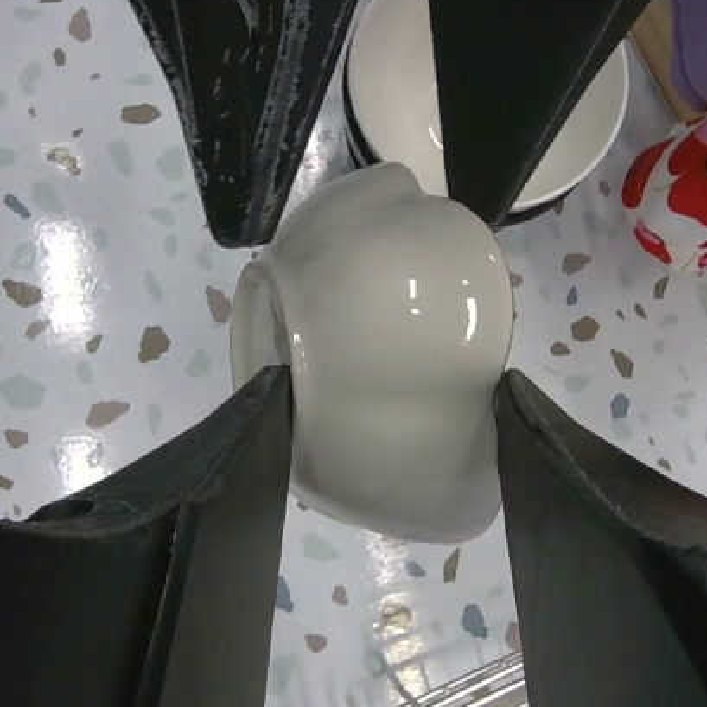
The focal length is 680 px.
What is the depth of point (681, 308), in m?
0.42
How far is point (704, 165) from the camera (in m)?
0.27
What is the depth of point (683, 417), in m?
0.41
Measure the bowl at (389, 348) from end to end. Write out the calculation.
Real size ~ 8.4 cm
Edge pixels: (357, 526), (384, 165)
Size in the image = sqrt((384 - 357)**2 + (526 - 165)**2) = 362 px
